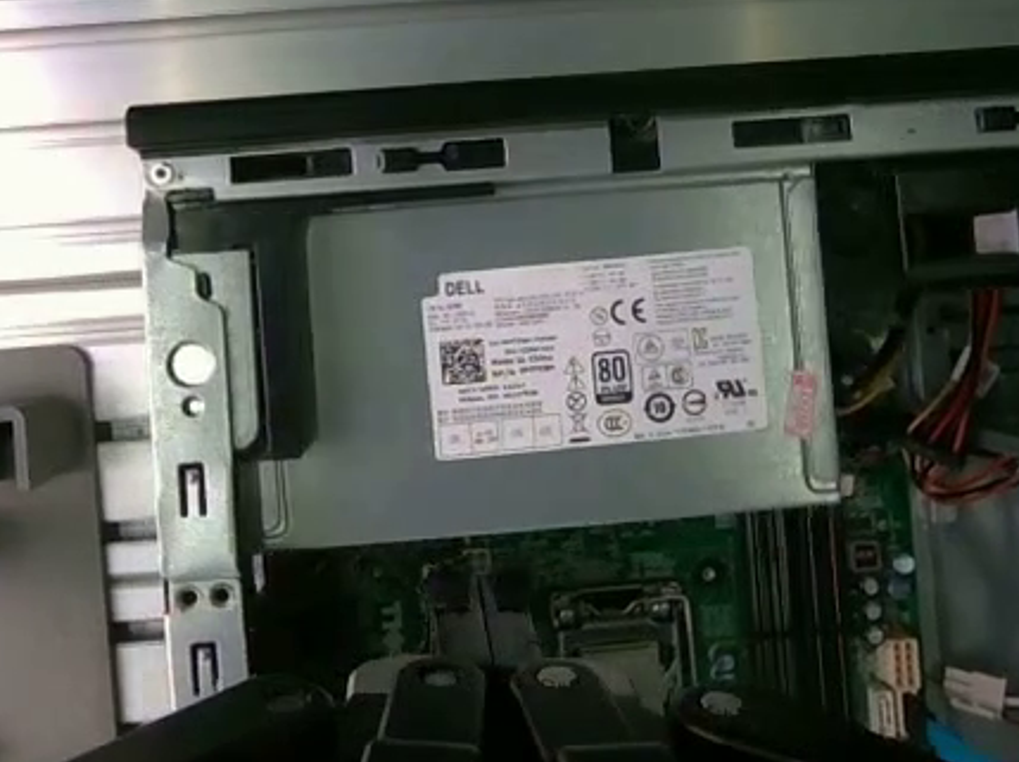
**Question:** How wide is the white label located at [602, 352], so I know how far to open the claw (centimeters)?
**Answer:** 4.3

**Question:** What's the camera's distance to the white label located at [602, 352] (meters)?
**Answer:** 0.216

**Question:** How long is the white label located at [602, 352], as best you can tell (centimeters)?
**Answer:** 7.7

